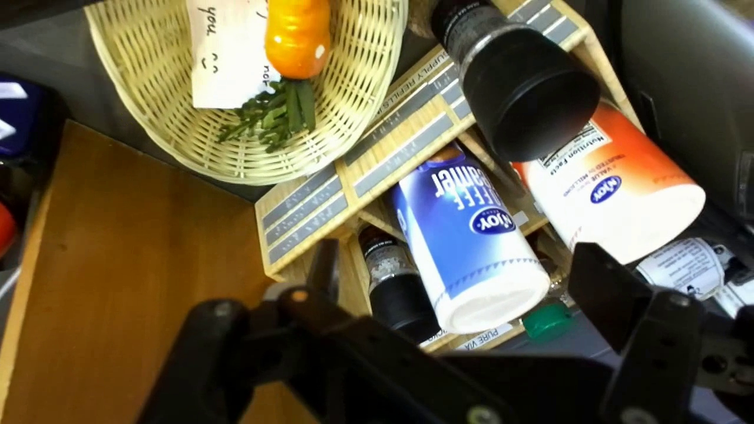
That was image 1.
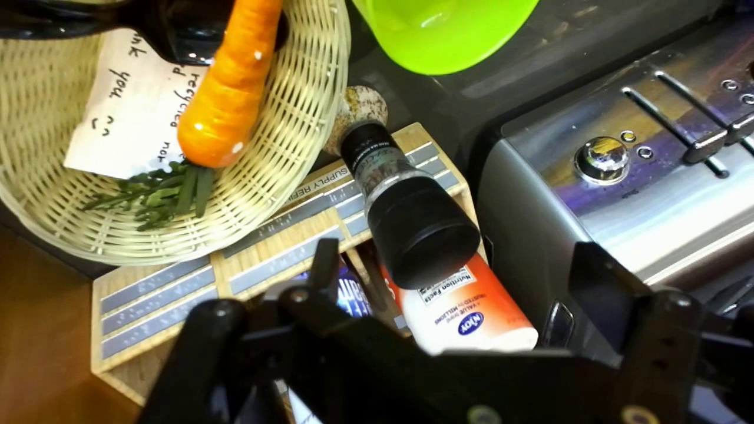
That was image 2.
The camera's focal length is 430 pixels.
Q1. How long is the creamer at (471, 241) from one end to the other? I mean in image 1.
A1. That's around 126 millimeters.

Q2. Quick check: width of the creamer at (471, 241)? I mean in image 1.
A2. About 73 millimeters, judging by the image.

